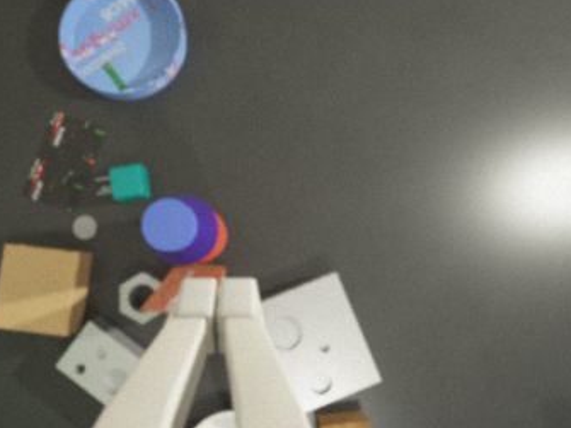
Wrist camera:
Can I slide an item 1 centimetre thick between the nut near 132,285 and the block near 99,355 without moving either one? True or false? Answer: true
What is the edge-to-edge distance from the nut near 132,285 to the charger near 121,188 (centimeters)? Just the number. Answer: 7
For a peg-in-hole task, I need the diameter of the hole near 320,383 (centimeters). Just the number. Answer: 2
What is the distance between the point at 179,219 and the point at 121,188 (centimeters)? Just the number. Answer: 15
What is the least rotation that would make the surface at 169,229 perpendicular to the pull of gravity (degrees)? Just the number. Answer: 0
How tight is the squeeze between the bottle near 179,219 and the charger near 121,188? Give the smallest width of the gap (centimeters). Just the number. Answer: 4
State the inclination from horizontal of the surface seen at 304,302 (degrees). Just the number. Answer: 0
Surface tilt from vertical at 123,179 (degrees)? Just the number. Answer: 90
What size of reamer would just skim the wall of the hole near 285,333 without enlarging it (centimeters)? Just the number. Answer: 3
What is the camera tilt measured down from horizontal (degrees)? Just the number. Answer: 83
